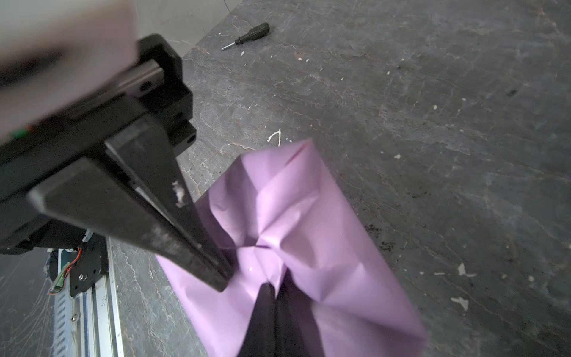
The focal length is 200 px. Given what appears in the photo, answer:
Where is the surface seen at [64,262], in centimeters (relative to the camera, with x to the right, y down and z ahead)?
(-37.0, 13.8, 35.2)

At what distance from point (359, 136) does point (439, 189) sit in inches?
3.85

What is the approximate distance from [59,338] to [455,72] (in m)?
0.65

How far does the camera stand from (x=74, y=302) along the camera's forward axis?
0.32 meters

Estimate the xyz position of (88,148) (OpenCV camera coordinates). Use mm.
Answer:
(-65, -10, 71)

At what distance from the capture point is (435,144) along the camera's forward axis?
0.704 ft

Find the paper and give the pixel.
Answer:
[308,235]

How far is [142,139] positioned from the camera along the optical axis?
0.08 meters

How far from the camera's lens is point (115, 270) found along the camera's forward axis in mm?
317

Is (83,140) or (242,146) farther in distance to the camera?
(242,146)

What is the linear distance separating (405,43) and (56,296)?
65.8cm

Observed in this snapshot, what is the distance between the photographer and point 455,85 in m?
0.23

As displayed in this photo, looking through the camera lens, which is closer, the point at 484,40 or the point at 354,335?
the point at 354,335

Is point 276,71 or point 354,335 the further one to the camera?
point 276,71

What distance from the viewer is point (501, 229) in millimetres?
173

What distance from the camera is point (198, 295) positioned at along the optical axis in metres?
0.11

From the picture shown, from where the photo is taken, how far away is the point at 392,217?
0.21 meters

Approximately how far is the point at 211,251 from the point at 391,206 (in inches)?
7.48
